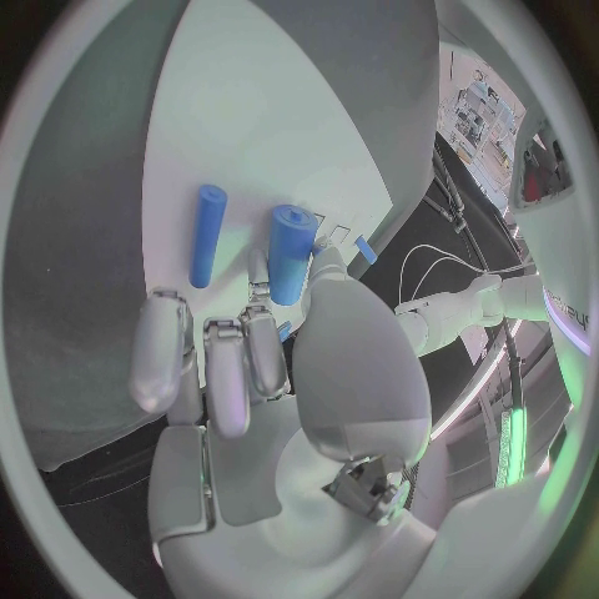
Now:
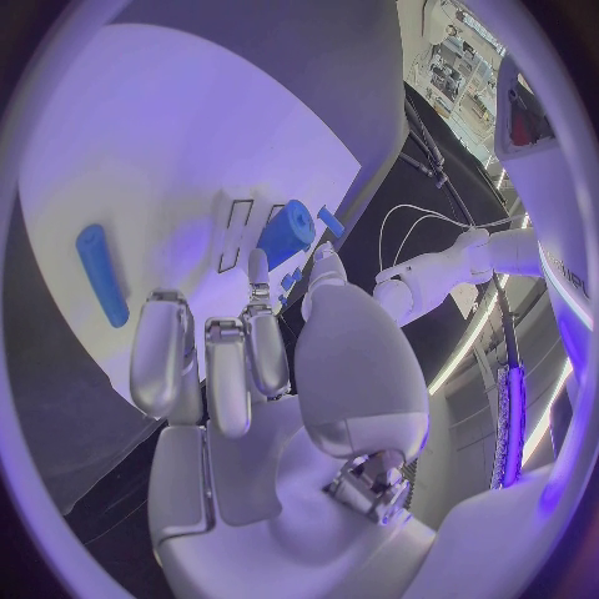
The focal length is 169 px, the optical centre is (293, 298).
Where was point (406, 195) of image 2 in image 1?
[427, 237]
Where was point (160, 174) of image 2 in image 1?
[275, 168]
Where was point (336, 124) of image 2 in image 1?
[384, 166]
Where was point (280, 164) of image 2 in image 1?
[343, 190]
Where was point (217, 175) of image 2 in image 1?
[306, 186]
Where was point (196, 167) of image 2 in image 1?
[297, 174]
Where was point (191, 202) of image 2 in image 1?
[284, 200]
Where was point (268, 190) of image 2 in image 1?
[331, 209]
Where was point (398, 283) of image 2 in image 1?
[415, 316]
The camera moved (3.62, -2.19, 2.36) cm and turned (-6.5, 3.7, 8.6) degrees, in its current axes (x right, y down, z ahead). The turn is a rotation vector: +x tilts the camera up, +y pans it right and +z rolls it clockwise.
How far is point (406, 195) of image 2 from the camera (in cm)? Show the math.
In image 1: (427, 237)
Lens distortion: too large to triangulate
Depth ≈ 55.1 cm
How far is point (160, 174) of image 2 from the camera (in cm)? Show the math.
In image 1: (275, 168)
Lens distortion: too large to triangulate
Depth ≈ 5.6 cm
